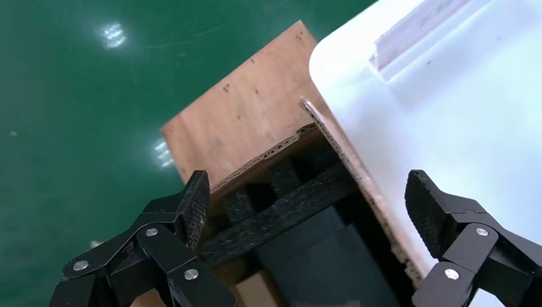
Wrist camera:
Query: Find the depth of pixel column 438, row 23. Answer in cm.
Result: Approximately 34.8 cm
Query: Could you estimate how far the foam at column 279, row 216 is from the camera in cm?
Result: Approximately 39.4 cm
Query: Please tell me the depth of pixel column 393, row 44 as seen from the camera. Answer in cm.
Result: Approximately 33.1 cm
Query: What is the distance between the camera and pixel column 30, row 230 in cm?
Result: Approximately 59.3 cm
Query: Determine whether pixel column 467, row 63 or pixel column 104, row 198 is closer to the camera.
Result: Pixel column 467, row 63
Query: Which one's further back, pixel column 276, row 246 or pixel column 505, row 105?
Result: Pixel column 276, row 246
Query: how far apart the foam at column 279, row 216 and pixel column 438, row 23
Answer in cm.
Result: Approximately 29.5 cm
